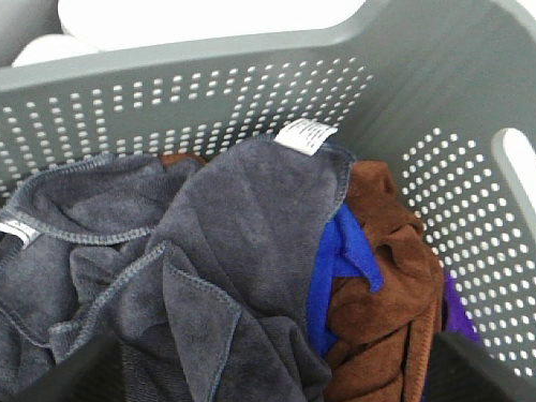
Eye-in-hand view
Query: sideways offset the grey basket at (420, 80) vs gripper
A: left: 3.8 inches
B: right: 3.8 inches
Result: B
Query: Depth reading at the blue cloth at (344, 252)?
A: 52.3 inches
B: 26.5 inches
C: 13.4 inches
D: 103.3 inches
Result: C
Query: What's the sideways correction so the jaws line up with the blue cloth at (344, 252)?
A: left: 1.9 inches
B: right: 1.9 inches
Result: B
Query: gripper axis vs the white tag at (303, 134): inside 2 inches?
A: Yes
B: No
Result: A
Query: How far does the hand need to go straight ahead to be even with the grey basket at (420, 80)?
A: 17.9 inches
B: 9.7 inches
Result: B
